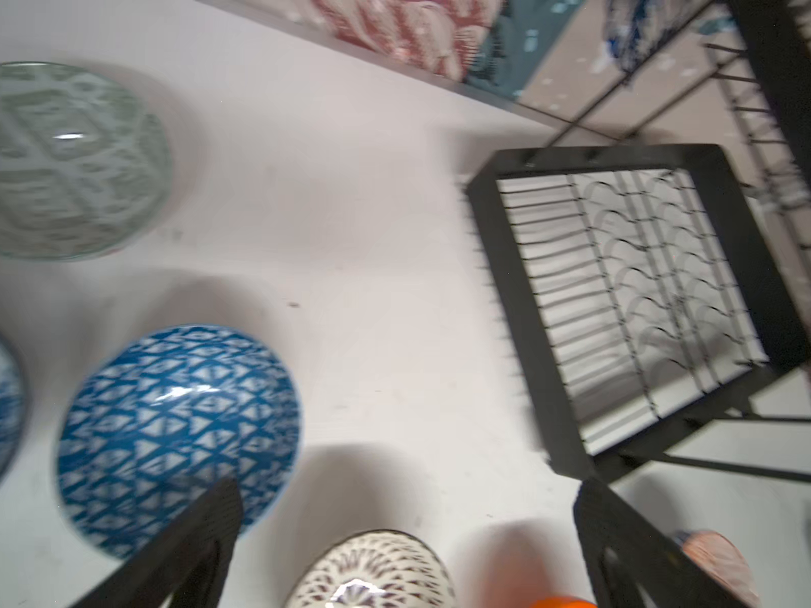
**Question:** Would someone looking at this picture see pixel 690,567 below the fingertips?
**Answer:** Yes.

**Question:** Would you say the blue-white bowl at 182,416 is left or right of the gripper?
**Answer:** The lateral correction needed for the blue-white bowl at 182,416 is to the left.

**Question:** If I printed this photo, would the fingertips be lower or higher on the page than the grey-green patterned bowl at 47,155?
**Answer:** In the photo, the fingertips appear lower than the grey-green patterned bowl at 47,155.

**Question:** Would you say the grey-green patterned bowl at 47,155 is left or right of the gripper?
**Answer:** The lateral correction needed for the grey-green patterned bowl at 47,155 is to the left.

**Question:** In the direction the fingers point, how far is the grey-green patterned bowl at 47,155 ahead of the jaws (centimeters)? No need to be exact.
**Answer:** Ignoring sideways offset, the grey-green patterned bowl at 47,155 is ahead of the fingertips along the approach axis by 19 centimeters.

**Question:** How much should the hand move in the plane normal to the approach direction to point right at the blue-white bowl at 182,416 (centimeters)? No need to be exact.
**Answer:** The alignment correction needed for the blue-white bowl at 182,416 in the gripper frame is 15 centimeters to the left and 8 centimeters down.

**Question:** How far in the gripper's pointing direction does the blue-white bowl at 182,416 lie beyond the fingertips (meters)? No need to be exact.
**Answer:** The fingertips would draw level with the blue-white bowl at 182,416 after a forward move of 0.11 meters.

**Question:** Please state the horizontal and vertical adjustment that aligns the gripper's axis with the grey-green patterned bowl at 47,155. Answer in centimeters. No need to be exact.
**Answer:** To line the gripper up with the grey-green patterned bowl at 47,155 in its own frame, it should move 24 centimeters to the left and 6 centimeters up.

